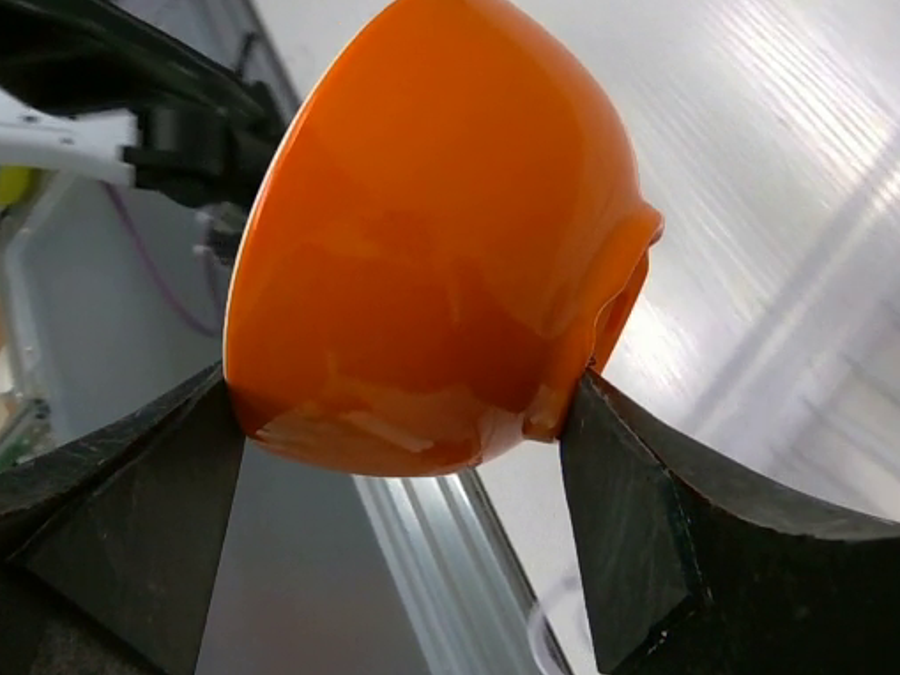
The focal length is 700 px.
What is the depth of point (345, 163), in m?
0.111
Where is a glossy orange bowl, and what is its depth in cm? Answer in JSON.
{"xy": [450, 235], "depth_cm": 11.4}
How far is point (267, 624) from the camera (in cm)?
58.5
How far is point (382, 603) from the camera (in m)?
0.515
